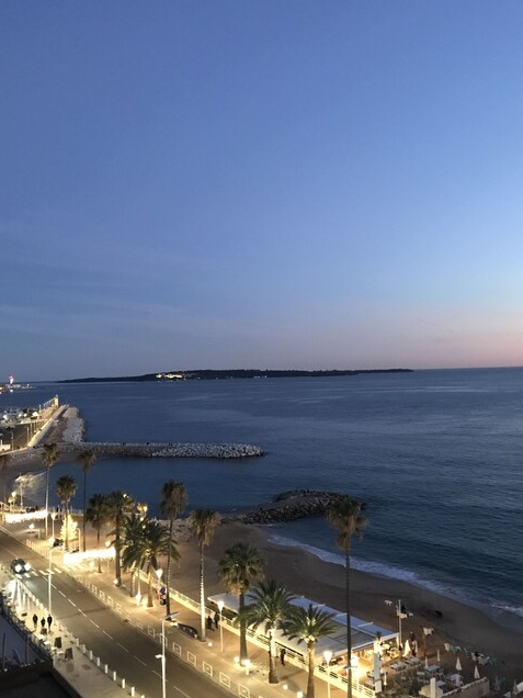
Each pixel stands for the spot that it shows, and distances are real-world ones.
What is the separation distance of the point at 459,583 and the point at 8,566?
41473 millimetres

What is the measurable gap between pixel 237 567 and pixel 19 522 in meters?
45.5

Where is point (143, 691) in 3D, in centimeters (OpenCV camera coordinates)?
(-630, 1828, 3193)

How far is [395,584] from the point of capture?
56.4 metres

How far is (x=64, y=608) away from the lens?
1717 inches

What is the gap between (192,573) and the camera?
57346 mm

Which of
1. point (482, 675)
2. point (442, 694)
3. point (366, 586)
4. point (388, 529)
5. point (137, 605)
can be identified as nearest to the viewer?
point (442, 694)

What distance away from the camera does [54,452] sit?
229 feet

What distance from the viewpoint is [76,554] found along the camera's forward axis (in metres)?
52.7

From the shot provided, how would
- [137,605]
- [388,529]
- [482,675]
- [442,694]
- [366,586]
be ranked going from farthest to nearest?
[388,529] > [366,586] > [137,605] > [482,675] > [442,694]

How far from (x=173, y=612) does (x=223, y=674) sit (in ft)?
34.3

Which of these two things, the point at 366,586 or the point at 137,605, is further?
the point at 366,586

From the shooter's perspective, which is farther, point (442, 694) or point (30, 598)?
point (30, 598)

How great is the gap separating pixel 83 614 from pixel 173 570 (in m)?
16.5

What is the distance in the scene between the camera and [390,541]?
70.2 meters

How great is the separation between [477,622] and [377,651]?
1827cm

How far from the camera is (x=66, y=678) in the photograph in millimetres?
32454

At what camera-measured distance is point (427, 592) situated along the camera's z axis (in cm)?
5452

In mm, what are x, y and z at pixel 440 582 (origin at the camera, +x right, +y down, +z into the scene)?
(17092, 22430, 57800)

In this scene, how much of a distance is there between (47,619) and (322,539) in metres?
41.1

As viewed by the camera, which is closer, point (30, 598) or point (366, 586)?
point (30, 598)

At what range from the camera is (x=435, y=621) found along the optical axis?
48.1 metres

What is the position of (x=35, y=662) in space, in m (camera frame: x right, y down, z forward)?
(-11.35, 15.79, 30.10)
